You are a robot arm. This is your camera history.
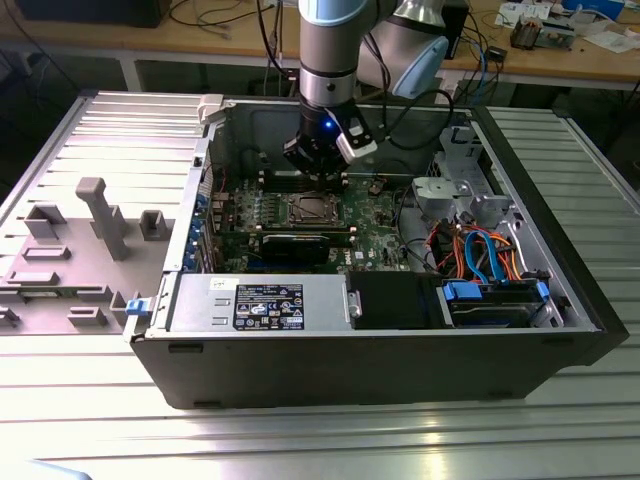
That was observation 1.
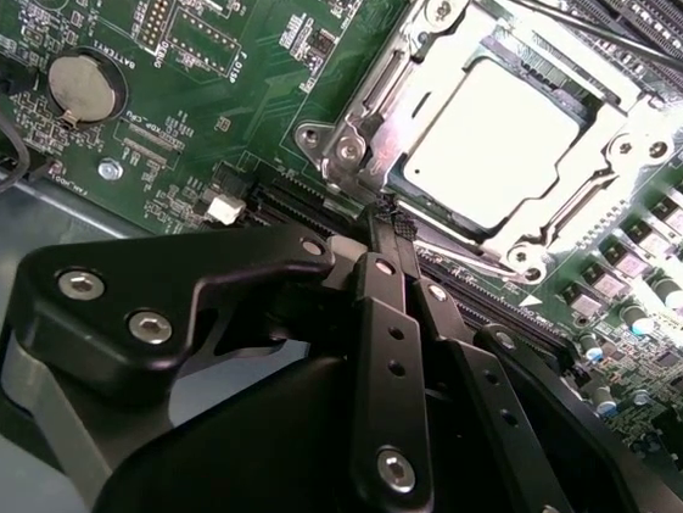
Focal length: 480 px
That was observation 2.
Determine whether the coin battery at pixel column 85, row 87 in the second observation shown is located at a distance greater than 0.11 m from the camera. yes
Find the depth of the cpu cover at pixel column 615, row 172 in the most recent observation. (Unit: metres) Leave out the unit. 0.148
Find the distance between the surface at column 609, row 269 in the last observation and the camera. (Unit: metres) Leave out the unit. 0.171
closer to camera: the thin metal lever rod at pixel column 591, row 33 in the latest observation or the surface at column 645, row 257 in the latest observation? thin metal lever rod at pixel column 591, row 33 in the latest observation
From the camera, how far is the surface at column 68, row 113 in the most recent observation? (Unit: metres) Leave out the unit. 0.149
